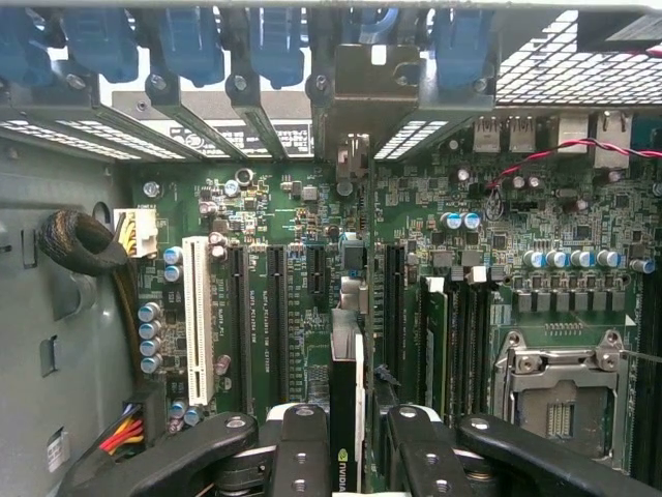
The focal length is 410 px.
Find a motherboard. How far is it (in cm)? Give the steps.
Pixel: (488, 284)
Endpoints: (155, 257), (640, 299)
Span in the image = sqrt((640 - 155)**2 + (299 - 257)**2) = 487 px
Actual span ~ 26.5 cm
Depth = focal length * actual span / span in the image = 410 * 26.5 / 487 = 22.3 cm
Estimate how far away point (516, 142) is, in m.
0.199
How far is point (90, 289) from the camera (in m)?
0.181
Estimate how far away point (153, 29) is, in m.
0.094
